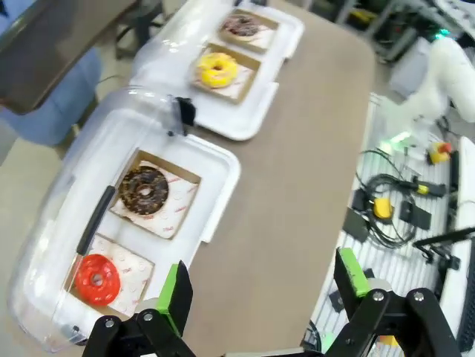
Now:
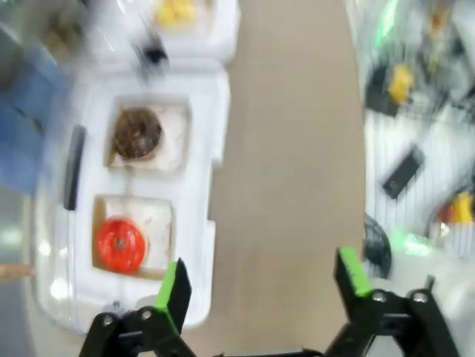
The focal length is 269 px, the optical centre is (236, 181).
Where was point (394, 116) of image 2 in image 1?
[362, 241]
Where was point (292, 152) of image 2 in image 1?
[268, 256]
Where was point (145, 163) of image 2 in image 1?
[142, 220]
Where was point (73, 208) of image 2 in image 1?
[85, 253]
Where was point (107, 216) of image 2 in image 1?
[93, 252]
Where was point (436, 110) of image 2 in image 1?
[398, 245]
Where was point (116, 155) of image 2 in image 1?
[120, 203]
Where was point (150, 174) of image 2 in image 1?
[142, 231]
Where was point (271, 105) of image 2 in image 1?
[264, 211]
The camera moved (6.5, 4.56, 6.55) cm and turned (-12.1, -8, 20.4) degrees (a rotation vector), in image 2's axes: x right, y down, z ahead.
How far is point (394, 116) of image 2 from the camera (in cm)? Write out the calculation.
Same point in image 1: (362, 241)
Lens distortion: too large to triangulate
Estimated depth ≈ 57.4 cm
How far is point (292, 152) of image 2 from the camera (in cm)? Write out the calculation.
Same point in image 1: (268, 256)
Lens distortion: small
Corrected for the turn = (268, 256) rotated by (12.1, 8, -20.4) degrees = (319, 177)
Disparity in x = 319 − 292 = 27 px
Pixels from centre = 319 − 236 = 83 px
Depth = (focal length × move right − pixels from centre × move ahead) / disparity = (269 × 6.5 − 83 × 6.55) / 27 = (1748.5 − 543.65) / 27 = 1204.85 / 27 = 44.6 cm
